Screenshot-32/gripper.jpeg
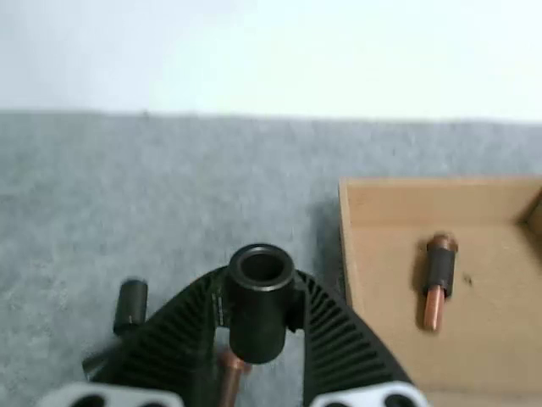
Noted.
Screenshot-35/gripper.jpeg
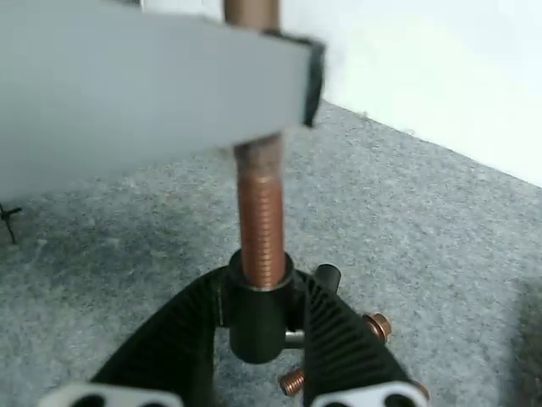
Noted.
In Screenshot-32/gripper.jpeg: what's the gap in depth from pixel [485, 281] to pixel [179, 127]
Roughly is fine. Roughly 196 mm
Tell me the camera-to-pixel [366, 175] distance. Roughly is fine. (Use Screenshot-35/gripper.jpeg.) Roughly 383 mm
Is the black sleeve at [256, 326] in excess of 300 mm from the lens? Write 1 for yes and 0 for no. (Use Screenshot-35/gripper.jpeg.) 0
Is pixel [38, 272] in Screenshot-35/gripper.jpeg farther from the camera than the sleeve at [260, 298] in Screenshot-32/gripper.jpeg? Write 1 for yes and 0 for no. 1
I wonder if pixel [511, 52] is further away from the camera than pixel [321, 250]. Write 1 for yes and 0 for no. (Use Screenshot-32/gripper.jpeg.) 1
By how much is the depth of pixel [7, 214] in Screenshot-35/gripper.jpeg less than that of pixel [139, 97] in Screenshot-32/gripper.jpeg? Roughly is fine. 189 mm
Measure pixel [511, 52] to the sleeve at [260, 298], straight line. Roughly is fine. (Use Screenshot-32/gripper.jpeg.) Roughly 406 mm
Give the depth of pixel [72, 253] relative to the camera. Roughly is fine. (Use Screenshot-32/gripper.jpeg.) Roughly 294 mm
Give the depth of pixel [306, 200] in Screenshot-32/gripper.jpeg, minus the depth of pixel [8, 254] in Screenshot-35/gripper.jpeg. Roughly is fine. 75 mm
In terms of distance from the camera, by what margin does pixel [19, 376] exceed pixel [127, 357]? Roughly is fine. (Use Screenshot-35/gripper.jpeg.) Roughly 115 mm
